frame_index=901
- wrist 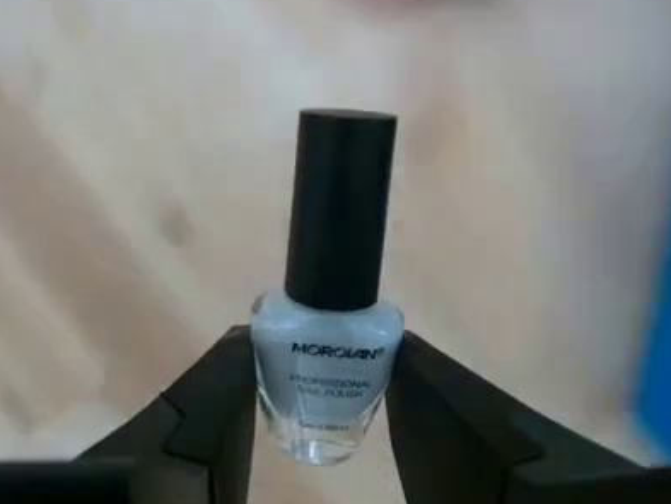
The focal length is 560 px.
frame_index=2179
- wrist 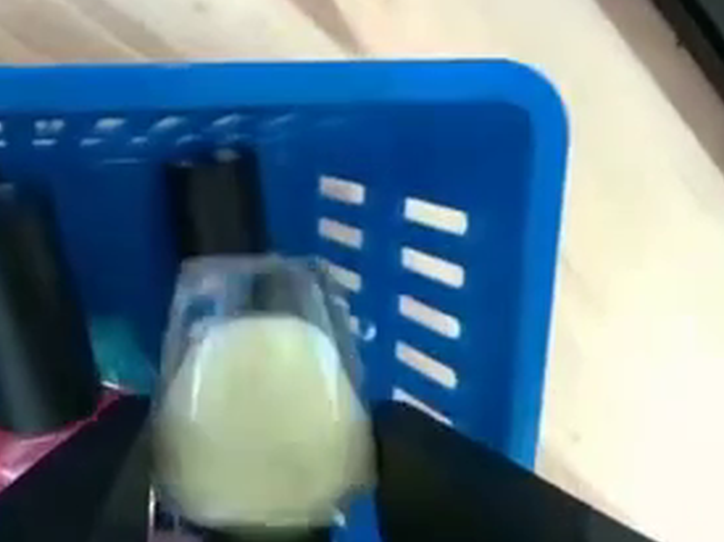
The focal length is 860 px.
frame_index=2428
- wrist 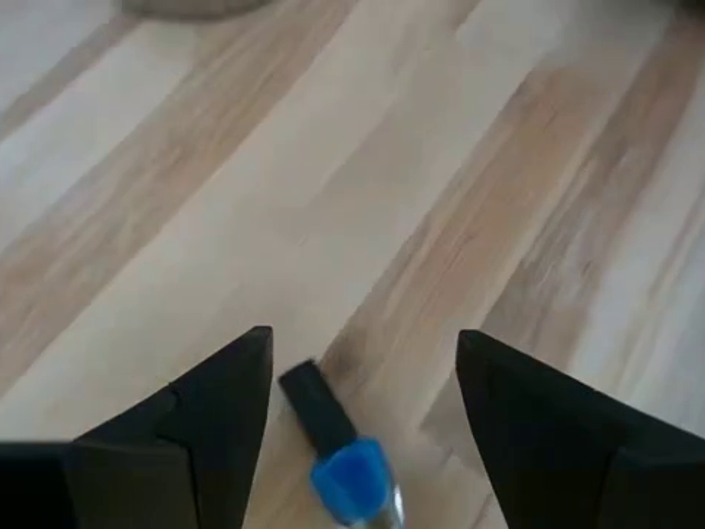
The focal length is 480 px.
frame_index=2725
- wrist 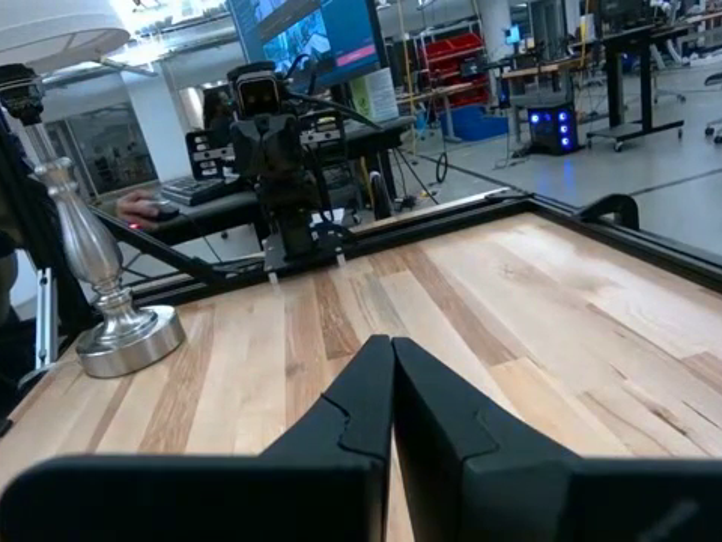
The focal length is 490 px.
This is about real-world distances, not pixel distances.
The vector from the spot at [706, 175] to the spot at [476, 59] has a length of 2699 millimetres.
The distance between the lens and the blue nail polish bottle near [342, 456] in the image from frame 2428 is 161 millimetres.
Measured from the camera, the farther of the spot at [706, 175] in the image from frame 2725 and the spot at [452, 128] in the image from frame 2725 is the spot at [452, 128] in the image from frame 2725.
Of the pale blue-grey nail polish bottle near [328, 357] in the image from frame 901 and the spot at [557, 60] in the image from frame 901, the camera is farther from the spot at [557, 60] in the image from frame 901.
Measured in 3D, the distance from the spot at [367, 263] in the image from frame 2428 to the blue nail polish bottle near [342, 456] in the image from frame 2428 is 82 millimetres.
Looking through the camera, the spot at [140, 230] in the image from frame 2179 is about 141 millimetres away.
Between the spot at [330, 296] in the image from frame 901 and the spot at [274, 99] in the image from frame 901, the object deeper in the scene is the spot at [274, 99] in the image from frame 901.
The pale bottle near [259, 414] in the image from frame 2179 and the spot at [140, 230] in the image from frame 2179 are 60 millimetres apart.
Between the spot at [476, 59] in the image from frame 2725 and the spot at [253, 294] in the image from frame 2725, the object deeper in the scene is the spot at [476, 59] in the image from frame 2725.
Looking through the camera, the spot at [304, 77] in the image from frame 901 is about 202 millimetres away.
